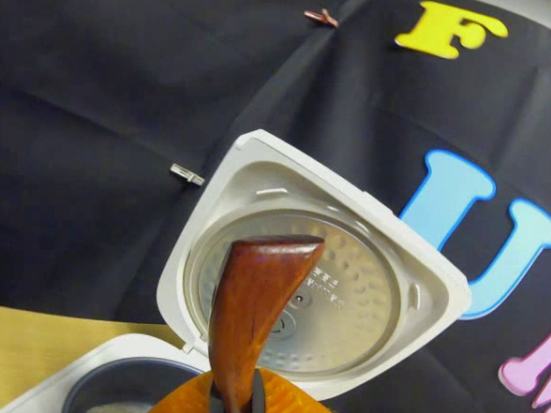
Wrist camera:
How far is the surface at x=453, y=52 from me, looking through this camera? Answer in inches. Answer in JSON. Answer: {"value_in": 23.0}
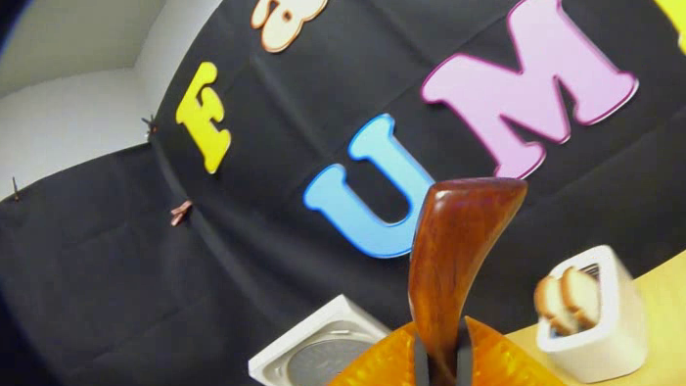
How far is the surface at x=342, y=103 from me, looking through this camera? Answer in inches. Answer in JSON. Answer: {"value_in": 27.4}
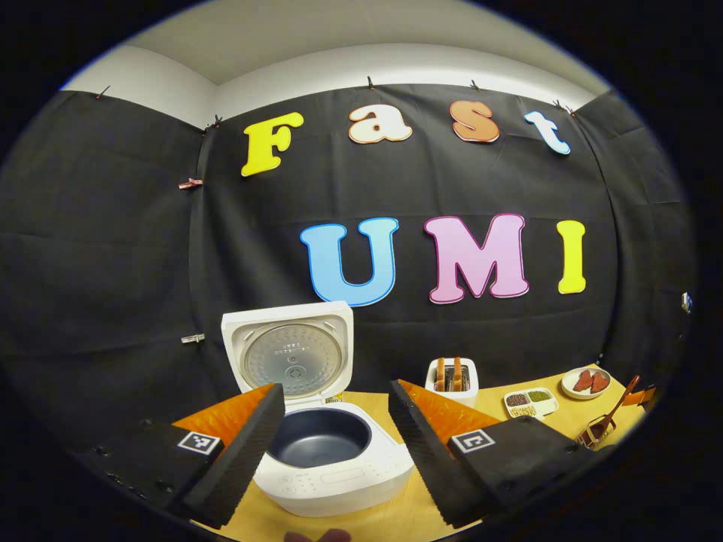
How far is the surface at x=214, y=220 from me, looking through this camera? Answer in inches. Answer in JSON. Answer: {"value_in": 33.6}
